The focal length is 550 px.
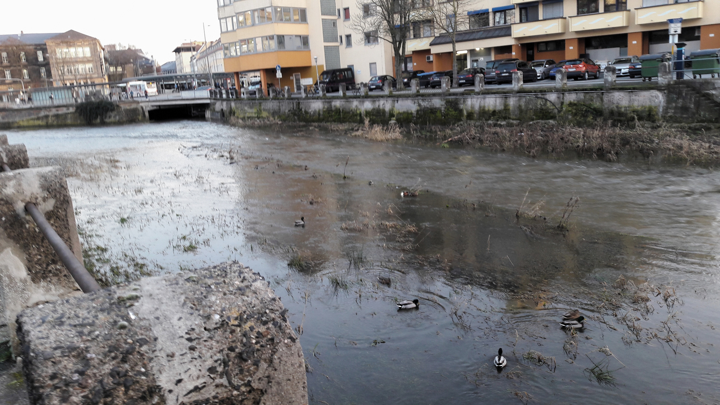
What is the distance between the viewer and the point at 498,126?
23781 mm

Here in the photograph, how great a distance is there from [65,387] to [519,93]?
24297 millimetres

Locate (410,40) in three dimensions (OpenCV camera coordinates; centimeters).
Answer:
(455, -1448, 4912)

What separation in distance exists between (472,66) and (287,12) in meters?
16.8

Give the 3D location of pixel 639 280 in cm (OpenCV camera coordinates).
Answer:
(385, 108, 756)

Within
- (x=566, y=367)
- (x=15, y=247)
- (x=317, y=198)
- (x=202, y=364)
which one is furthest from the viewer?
(x=317, y=198)

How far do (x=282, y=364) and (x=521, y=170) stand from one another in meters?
16.2

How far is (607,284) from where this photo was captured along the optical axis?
7434 mm

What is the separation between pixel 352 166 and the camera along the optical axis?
18766mm

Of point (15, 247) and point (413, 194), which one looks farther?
point (413, 194)

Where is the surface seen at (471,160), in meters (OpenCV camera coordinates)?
(3.84, -1.43, 18.83)

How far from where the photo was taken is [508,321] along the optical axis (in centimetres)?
636

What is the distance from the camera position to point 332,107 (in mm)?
32938

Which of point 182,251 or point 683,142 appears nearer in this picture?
point 182,251

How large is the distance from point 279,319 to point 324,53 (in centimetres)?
5149

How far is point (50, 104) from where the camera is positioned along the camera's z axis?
169 ft

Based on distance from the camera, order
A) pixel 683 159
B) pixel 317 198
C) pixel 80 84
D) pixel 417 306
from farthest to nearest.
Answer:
pixel 80 84 > pixel 683 159 > pixel 317 198 > pixel 417 306

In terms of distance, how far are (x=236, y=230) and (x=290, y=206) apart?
7.47 feet

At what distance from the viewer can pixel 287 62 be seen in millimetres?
48281

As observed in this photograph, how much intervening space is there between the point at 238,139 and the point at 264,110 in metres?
9.89

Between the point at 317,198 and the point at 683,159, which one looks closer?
the point at 317,198

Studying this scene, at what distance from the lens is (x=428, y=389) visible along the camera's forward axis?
505cm

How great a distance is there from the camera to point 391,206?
12.2 metres
